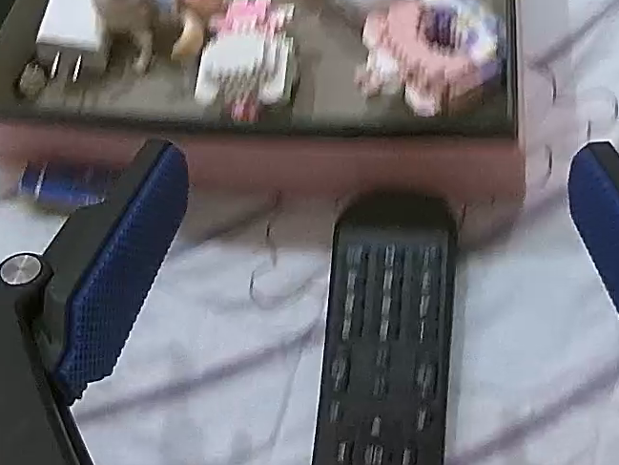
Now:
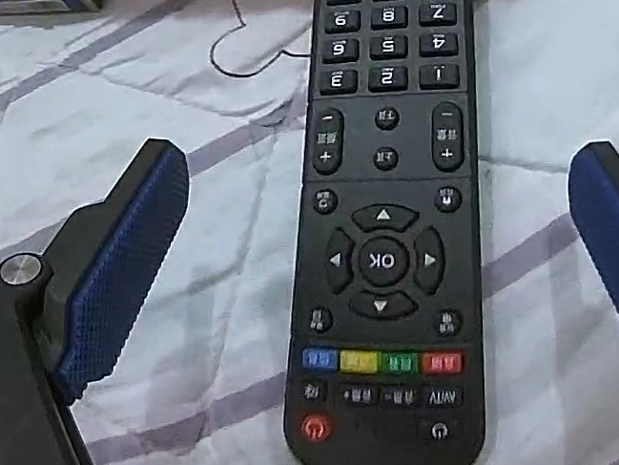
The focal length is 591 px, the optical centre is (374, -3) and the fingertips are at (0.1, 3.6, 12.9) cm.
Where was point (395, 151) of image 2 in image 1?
[387, 381]
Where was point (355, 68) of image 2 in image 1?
[361, 316]
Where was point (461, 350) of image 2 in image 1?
out of view
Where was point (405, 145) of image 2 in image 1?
[395, 378]
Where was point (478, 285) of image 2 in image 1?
out of view
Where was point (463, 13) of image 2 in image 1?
[445, 280]
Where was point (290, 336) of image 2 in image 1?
out of view
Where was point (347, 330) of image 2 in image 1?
out of view
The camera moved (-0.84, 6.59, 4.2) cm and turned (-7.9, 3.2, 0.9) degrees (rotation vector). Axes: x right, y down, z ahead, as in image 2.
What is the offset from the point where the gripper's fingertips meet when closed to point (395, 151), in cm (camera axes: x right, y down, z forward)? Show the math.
Same point in image 1: (387, 381)
Lens distortion: too large to triangulate
Estimated depth ≈ 13.8 cm
Right of the camera = (x - centre x) · depth / focal length = (395 - 374) · 13.8 / 591 = 0.5 cm
Down from the camera = (y - centre y) · depth / focal length = (151 - (-3)) · 13.8 / 591 = 3.6 cm
From the fingertips = (right, down, depth) - fingertips = (0.5, 3.6, 13.8) - (0.1, 3.6, 12.9) = (0.4, 0.0, 0.9) cm
Between the fingers? maybe
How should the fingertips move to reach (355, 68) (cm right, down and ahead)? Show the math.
Same point in image 1: (361, 316)
Lens distortion: too large to triangulate
Estimated depth ≈ 15.3 cm
Right of the camera = (x - centre x) · depth / focal length = (355 - 374) · 15.3 / 591 = -0.5 cm
Down from the camera = (y - centre y) · depth / focal length = (68 - (-3)) · 15.3 / 591 = 1.8 cm
From the fingertips = (right, down, depth) - fingertips = (-0.5, 1.8, 15.3) - (0.1, 3.6, 12.9) = (-0.6, -1.8, 2.4) cm
Between the fingers? no
